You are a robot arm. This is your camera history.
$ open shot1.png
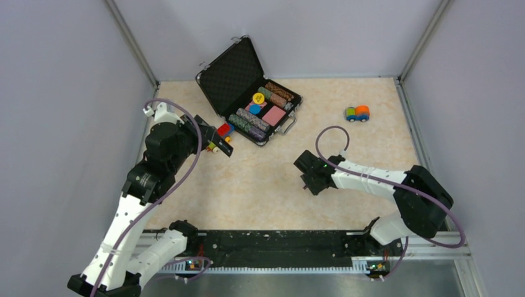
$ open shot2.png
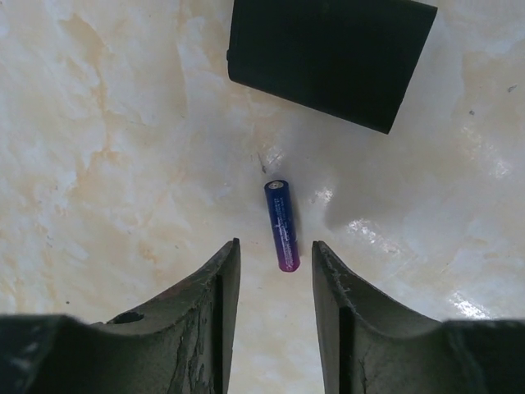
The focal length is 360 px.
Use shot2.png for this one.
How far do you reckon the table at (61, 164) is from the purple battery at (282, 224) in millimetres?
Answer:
About 126 mm.
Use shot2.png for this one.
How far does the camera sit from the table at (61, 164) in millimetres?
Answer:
Roughly 195 mm.
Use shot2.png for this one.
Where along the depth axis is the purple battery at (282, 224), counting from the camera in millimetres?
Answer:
Around 154 mm.
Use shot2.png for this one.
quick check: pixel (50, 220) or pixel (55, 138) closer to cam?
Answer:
Pixel (55, 138) is the nearer one.
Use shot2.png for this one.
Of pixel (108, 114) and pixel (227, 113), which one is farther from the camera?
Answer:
The more distant is pixel (108, 114).
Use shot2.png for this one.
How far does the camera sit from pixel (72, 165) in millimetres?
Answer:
Maybe 191 mm.
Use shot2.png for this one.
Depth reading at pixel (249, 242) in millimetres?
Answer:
About 176 mm from the camera.
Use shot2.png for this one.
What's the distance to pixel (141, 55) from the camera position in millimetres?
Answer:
Close to 145 mm.
